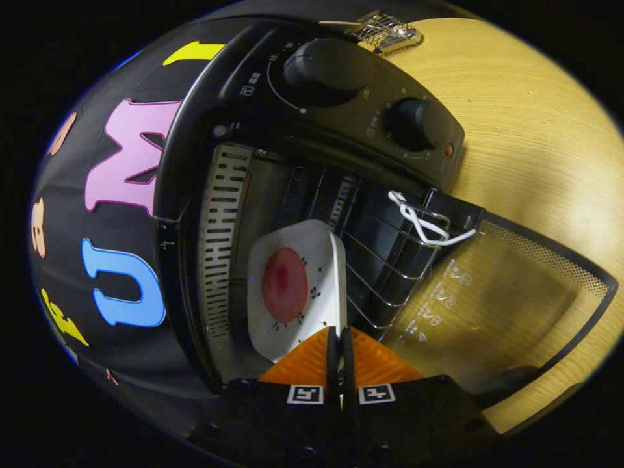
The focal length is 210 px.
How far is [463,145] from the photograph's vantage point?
0.470 ft

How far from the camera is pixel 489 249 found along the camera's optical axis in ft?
0.39

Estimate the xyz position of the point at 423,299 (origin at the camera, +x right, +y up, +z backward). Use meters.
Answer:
(0.100, -0.068, -0.166)

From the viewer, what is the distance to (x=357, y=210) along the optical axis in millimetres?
201

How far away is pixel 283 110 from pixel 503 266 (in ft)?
0.57

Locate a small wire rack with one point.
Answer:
[385, 31]

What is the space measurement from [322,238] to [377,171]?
75 mm

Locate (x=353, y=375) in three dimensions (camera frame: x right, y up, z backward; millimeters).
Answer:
(16, -72, -74)

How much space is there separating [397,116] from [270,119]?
0.213 ft

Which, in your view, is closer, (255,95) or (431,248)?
(255,95)

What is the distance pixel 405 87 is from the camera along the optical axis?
0.270ft

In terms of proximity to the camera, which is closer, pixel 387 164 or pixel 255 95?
pixel 255 95

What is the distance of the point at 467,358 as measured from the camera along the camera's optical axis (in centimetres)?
11.1

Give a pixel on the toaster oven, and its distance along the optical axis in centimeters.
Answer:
(337,110), 7.9 centimeters

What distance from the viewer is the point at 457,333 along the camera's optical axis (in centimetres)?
12.8

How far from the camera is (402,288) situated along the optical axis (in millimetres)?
149

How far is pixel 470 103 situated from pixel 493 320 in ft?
0.77

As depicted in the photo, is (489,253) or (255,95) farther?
(489,253)

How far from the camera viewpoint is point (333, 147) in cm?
9.3
